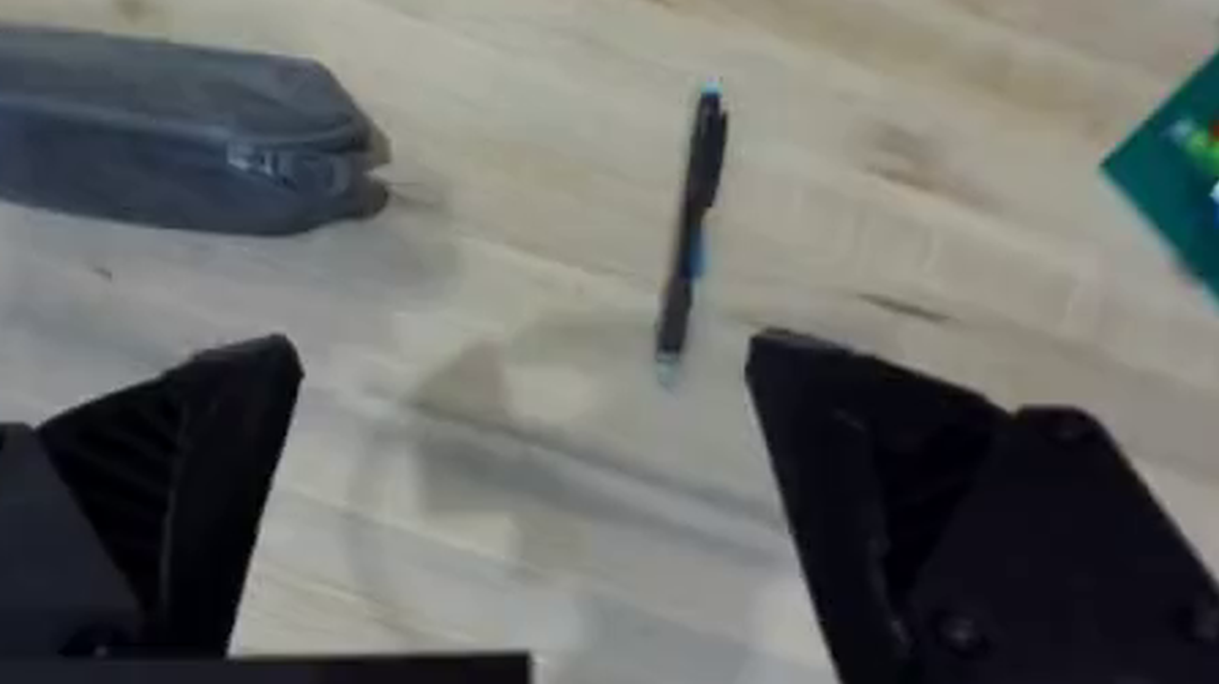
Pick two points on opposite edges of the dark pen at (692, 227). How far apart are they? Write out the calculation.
Actual size ≈ 13.8 cm
Opposite edges: (668, 367), (717, 88)
Size in pixels = √((717 − 668)² + (367 − 88)²) = 283 px
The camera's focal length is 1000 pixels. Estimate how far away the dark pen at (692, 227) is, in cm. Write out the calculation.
Depth = focal length × actual size / size in pixels = 1000 × 13.8 / 283 = 48.8 cm
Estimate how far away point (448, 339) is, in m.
0.481
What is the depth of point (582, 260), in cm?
48.5
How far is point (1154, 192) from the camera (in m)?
0.499
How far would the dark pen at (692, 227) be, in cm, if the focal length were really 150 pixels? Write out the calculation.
Depth = focal length × actual size / size in pixels = 150 × 13.8 / 283 = 7.3 cm
